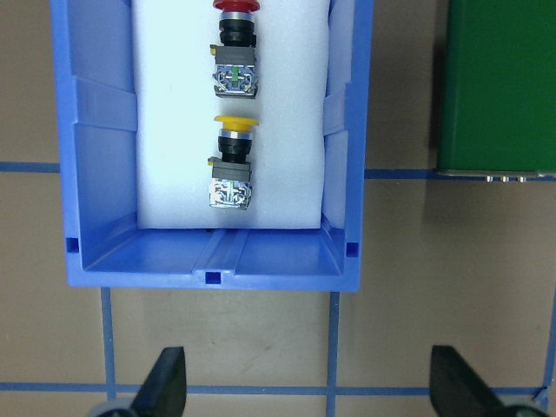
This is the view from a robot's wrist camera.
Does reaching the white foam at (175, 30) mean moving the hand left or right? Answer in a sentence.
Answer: The lateral correction needed for the white foam at (175, 30) is to the left.
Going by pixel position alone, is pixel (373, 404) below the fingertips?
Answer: Yes.
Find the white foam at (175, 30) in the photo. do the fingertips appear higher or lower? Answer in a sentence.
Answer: In the photo, the fingertips appear lower than the white foam at (175, 30).
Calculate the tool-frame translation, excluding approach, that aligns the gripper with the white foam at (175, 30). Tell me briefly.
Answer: Move 10 cm left and 19 cm up.
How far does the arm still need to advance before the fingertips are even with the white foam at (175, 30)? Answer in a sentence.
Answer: Counting only the direction the gripper points, the white foam at (175, 30) is ahead of the jaw tips by 21 cm.
